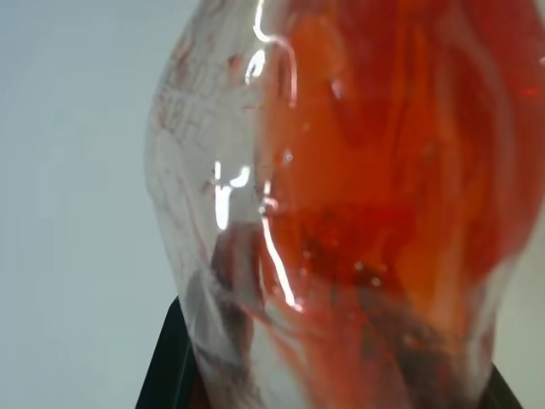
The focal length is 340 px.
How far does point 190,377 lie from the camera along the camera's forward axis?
6.4 cm

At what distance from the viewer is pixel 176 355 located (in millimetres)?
65

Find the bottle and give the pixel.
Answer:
[358,214]
